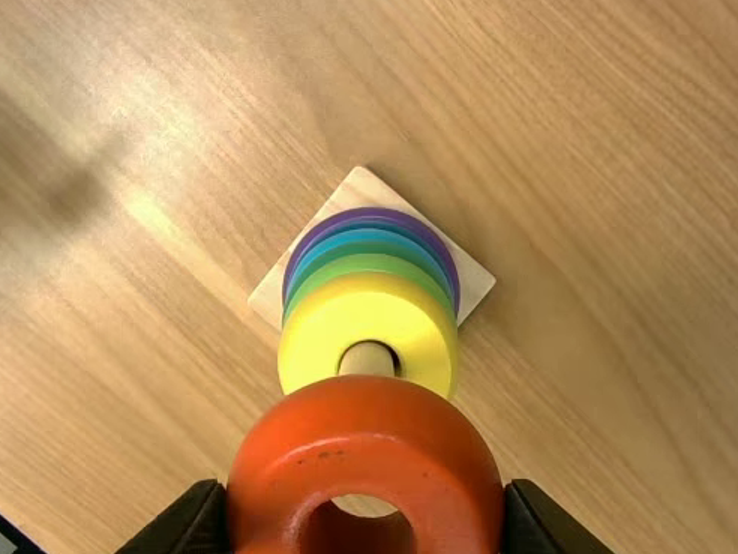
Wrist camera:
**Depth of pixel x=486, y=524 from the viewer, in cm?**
Roughly 8.5 cm from the viewpoint.

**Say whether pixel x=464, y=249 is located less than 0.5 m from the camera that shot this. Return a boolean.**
true

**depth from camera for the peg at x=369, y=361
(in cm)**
Its depth is about 14.2 cm.

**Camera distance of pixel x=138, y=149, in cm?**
It's 27.8 cm away.

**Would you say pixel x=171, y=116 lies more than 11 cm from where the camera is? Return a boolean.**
true

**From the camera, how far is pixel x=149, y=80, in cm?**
That's 27.3 cm.

